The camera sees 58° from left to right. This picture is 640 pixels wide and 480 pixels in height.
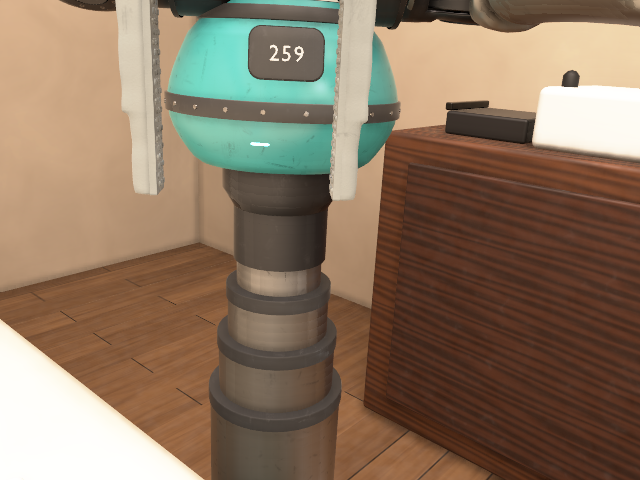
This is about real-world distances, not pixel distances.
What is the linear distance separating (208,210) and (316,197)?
8.514ft

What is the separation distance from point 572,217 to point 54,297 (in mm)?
2068

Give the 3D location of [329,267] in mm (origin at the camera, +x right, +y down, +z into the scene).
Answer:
(43, 124, 2594)

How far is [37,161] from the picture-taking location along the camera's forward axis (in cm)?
243.9

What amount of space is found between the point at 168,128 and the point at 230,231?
60.4 centimetres

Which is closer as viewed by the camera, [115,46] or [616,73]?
[616,73]

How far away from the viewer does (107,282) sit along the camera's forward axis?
8.569 feet

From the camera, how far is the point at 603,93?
1211 mm

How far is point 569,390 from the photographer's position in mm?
1318

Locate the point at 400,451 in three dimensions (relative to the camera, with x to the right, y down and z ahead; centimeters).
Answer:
(22.3, 58.5, 159.4)

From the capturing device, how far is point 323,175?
0.573 meters

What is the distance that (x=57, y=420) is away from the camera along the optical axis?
42.3 centimetres

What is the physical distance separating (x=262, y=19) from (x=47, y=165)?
2274 millimetres

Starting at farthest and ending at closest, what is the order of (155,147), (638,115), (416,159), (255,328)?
(416,159) → (638,115) → (255,328) → (155,147)

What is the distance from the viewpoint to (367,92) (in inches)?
10.17

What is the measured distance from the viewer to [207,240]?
3.158 m

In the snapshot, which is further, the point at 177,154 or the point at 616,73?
the point at 177,154

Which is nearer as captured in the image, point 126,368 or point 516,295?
point 516,295

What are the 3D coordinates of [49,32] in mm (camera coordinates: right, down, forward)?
(-1104, -847, 2352)

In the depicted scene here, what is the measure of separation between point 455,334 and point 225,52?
1.149m

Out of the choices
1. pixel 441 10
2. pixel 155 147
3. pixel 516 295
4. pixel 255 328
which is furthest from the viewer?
pixel 516 295

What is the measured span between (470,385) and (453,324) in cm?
16.5

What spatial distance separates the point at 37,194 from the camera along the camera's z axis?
8.112 feet
